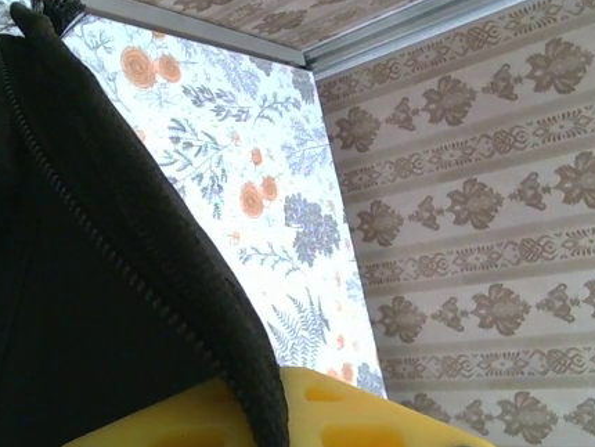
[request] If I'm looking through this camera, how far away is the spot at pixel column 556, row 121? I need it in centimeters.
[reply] Looking through the camera, the spot at pixel column 556, row 121 is about 66 cm away.
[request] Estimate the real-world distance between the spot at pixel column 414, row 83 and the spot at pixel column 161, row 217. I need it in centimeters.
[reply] The spot at pixel column 161, row 217 lies at a distance from the spot at pixel column 414, row 83 of about 72 cm.
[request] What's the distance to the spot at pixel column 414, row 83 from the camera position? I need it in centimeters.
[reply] From the viewpoint of this photo, the spot at pixel column 414, row 83 is 74 cm away.
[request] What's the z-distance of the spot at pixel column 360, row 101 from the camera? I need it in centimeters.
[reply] In this image, the depth of the spot at pixel column 360, row 101 is roughly 79 cm.
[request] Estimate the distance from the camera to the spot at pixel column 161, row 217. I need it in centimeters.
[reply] The spot at pixel column 161, row 217 lies at roughly 7 cm from the camera.
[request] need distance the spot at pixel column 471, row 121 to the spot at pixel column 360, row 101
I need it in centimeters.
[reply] A straight line from the spot at pixel column 471, row 121 to the spot at pixel column 360, row 101 would be 16 cm long.
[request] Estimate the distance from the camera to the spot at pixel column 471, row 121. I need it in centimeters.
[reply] The spot at pixel column 471, row 121 sits 71 cm from the camera.
